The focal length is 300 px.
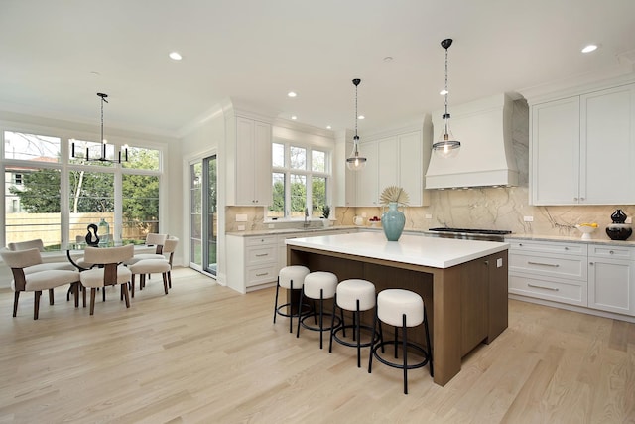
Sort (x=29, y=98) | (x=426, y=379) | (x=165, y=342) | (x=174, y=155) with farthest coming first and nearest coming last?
(x=174, y=155) > (x=29, y=98) > (x=165, y=342) > (x=426, y=379)

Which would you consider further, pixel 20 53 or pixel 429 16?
pixel 20 53

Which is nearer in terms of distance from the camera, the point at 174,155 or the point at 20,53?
the point at 20,53

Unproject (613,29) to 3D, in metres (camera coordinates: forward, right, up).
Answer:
(2.73, 2.71, 1.67)

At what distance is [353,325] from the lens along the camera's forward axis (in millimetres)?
2875

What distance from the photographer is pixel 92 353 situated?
8.62ft

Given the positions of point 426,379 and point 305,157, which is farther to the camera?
point 305,157

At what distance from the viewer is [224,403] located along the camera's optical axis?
6.44 ft

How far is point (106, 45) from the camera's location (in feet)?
9.84

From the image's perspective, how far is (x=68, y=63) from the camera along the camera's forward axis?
11.1ft

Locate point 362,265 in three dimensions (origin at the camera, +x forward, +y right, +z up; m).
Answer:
(3.07, 0.47, -0.55)

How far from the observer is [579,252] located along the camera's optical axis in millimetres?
3578

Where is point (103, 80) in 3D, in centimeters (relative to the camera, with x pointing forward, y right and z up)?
(386, -277, 169)

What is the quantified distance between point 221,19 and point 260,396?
9.93 feet

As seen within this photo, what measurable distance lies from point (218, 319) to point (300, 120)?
12.3 feet

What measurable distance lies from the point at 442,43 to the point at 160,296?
4.75 m

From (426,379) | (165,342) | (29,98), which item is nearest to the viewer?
(426,379)

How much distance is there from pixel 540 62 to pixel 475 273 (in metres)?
2.64

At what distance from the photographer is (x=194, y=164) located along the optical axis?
6.16 m

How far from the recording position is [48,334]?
3.03 m

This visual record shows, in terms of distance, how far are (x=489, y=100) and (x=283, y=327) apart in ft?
14.0

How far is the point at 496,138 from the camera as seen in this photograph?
4.39 meters

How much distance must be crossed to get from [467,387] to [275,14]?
10.8ft
